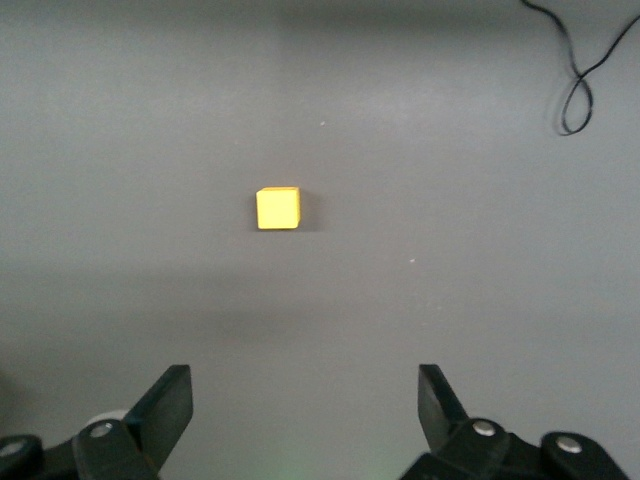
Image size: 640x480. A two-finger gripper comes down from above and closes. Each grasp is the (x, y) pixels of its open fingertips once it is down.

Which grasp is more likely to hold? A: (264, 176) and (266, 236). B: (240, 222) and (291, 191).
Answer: A

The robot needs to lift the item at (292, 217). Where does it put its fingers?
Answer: [[253, 207], [306, 206]]

